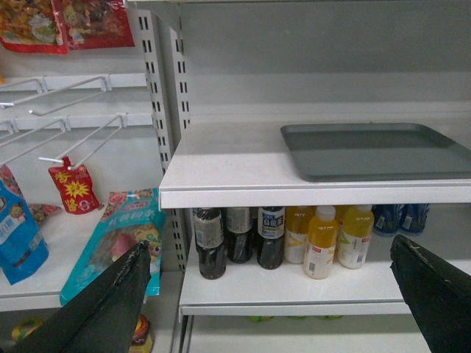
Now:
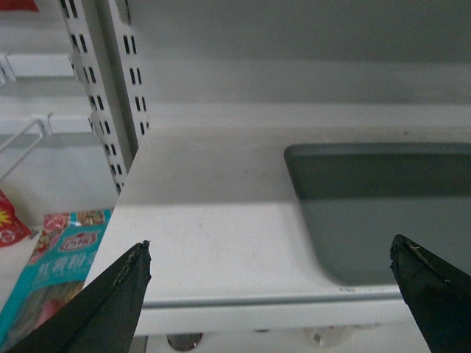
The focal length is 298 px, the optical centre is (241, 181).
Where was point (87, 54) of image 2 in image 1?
[154, 74]
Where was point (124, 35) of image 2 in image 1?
[178, 61]
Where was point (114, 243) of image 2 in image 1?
[175, 168]
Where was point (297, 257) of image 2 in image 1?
[285, 172]
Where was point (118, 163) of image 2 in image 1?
[166, 152]
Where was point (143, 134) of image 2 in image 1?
[185, 128]
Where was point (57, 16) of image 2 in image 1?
[140, 51]
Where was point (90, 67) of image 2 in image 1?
[155, 82]
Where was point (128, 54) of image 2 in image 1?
[180, 73]
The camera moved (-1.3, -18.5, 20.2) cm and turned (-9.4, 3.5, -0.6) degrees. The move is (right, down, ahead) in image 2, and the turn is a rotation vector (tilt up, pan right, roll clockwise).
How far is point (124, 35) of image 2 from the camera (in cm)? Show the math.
Match in image 1: (178, 61)
Lens distortion: small
With the camera's turn undone = (178, 61) rotated by (9.4, -3.5, 0.6) degrees = (154, -4)
Parallax in y = -4 - 35 = -39 px
Pixels from centre = -4 - 181 = -185 px
Depth = (focal length * move down - pixels from centre * move ahead) / parallax = (298 * (-18.5) - (-185) * 20.2) / (-39) = (-5513 - (-3737)) / (-39) = -1776 / (-39) = 45.5 cm
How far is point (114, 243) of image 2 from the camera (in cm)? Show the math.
Match in image 1: (175, 168)
Lens distortion: small
With the camera's turn undone = (175, 168) rotated by (9.4, -3.5, 0.6) degrees = (154, 117)
Parallax in y = 117 - 243 = -126 px
Pixels from centre = 117 - 181 = -64 px
Depth = (focal length * move down - pixels from centre * move ahead) / parallax = (298 * (-18.5) - (-64) * 20.2) / (-126) = (-5513 - (-1292.8)) / (-126) = -4220.2 / (-126) = 33.5 cm
